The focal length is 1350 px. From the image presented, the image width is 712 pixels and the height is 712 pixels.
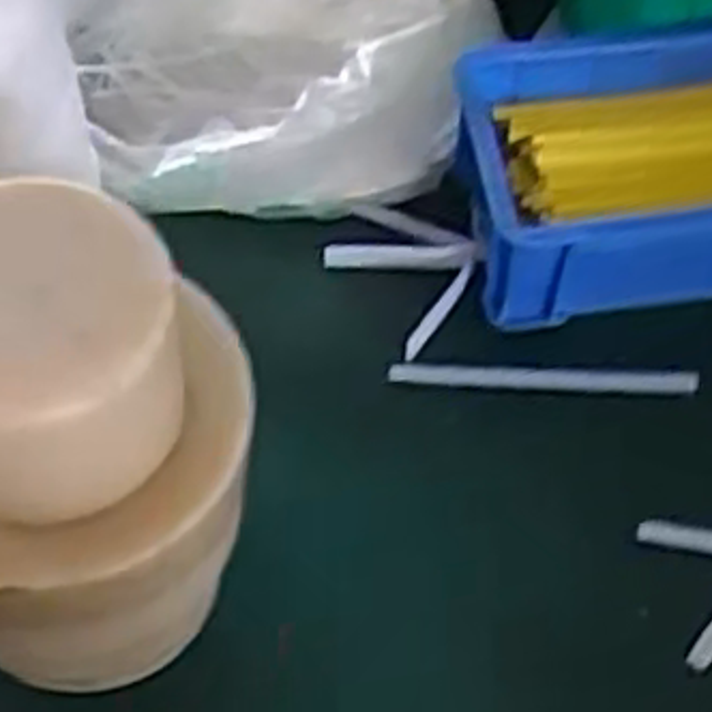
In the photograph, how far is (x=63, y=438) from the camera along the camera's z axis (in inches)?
12.70

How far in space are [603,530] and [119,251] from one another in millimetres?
210

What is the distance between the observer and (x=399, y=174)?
52.8 centimetres

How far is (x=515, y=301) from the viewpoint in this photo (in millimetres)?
502

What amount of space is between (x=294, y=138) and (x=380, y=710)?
0.203 metres

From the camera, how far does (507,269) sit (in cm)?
48.7

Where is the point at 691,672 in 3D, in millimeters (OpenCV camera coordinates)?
(107, 101, 438)

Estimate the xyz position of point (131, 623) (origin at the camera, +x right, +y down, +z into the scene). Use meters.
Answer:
(-0.063, 0.075, 0.373)

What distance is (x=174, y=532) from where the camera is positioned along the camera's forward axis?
13.58 inches

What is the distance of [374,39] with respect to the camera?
51.0cm

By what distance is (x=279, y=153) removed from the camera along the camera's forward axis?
49.7 centimetres

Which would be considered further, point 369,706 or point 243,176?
point 243,176

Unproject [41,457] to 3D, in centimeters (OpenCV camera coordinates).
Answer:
(-7.7, 2.5, 32.6)

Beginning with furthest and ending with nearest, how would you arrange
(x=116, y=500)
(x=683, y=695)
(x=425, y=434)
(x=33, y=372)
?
(x=425, y=434), (x=683, y=695), (x=116, y=500), (x=33, y=372)

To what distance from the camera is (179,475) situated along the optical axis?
346 millimetres

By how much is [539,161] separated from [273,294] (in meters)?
0.108

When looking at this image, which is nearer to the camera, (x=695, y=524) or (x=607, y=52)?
(x=695, y=524)

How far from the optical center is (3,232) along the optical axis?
13.35 inches

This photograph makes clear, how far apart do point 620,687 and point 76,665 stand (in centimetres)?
17.5

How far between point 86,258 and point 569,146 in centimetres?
23.7

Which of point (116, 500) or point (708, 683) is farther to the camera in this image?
point (708, 683)

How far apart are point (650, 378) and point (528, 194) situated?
0.080 m

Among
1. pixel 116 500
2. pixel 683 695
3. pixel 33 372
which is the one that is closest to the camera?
pixel 33 372
